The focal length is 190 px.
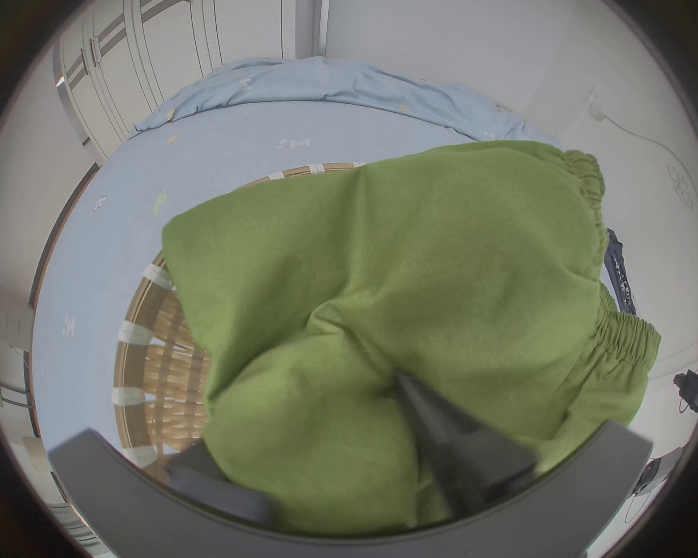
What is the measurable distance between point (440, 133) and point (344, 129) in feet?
0.70

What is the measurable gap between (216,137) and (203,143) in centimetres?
2.5

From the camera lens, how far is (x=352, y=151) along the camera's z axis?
0.770 ft

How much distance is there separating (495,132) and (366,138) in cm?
39.3

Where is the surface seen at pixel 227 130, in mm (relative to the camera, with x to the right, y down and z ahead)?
(-216, -266, 246)

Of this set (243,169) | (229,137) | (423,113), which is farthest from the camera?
(423,113)

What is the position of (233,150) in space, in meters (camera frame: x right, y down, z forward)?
(-0.171, -0.193, 0.221)

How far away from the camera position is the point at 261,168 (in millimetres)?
205

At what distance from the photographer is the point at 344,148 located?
0.24 m

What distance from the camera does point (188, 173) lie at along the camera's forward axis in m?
0.20

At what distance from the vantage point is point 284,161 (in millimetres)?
214

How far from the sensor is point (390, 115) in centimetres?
31.2

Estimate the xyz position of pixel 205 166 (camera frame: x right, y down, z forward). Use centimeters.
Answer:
(-20.3, -16.0, 20.3)

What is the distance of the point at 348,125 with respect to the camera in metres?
0.27

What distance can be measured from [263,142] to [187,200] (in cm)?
14.0

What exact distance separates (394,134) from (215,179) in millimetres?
289

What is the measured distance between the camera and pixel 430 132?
0.30 metres

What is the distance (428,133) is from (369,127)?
4.84 inches

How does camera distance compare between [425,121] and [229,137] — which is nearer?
[229,137]

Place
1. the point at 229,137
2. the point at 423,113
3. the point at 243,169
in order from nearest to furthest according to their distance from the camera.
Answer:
the point at 243,169 < the point at 229,137 < the point at 423,113

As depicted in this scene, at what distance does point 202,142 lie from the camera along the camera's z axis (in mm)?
229

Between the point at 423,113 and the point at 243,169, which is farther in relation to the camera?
the point at 423,113
